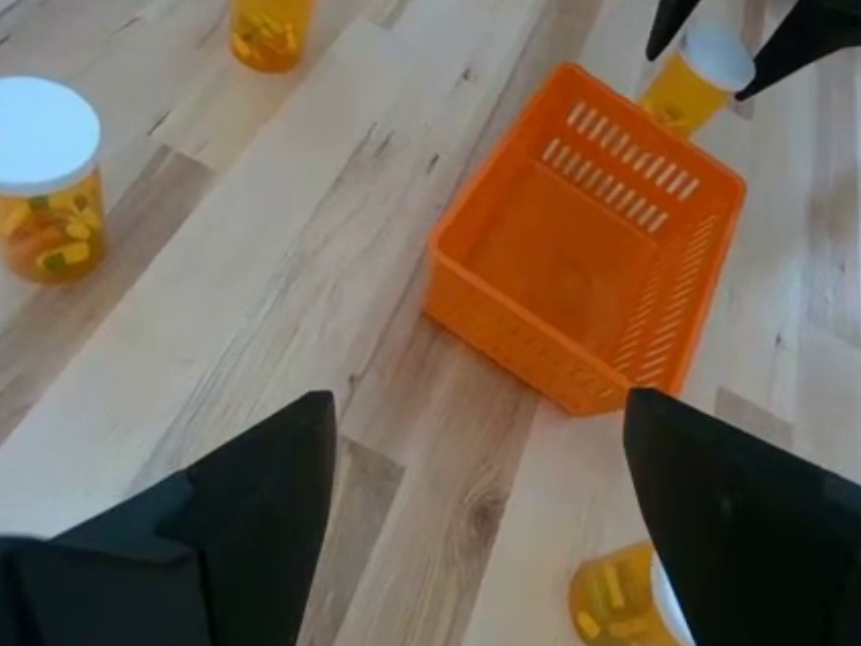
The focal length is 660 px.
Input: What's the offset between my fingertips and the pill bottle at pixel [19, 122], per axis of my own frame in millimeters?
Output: 140 mm left, 39 mm up, 117 mm forward
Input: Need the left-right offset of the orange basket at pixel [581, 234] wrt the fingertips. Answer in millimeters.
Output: 72 mm right
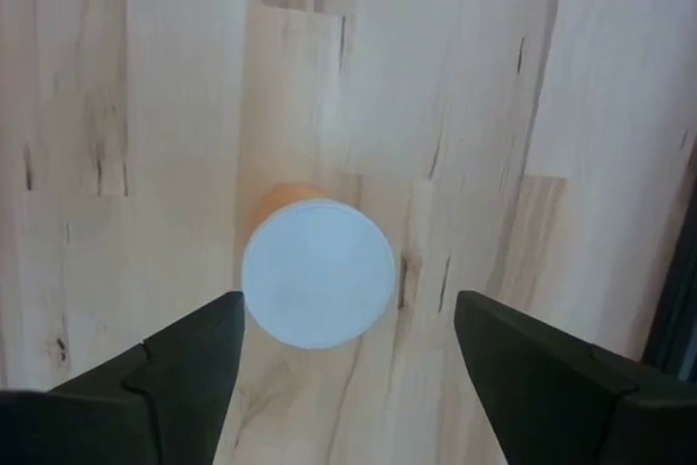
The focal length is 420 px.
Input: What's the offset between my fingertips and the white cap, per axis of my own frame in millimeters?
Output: 9 mm left, 5 mm up, 13 mm forward
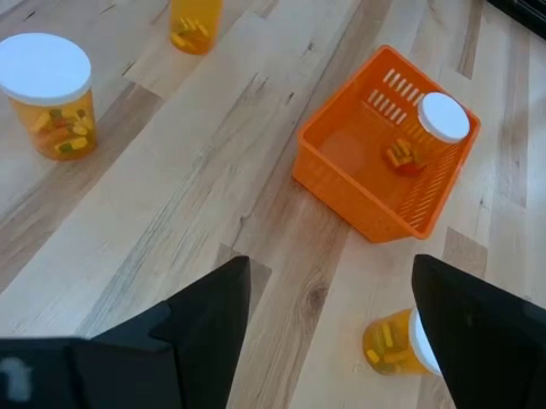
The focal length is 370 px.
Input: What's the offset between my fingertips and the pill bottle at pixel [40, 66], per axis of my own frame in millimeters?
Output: 147 mm left, 60 mm up, 107 mm forward
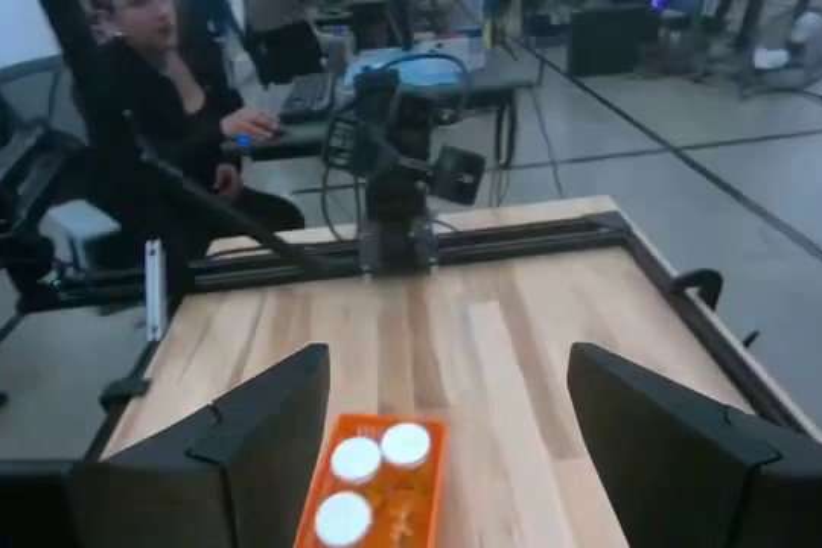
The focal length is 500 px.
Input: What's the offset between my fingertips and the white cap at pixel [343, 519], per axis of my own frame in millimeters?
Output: 59 mm left, 269 mm down, 208 mm forward
